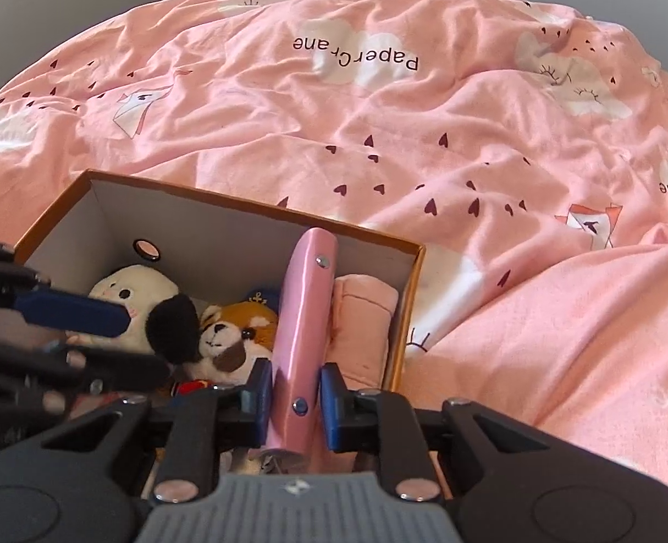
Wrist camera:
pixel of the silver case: not in view
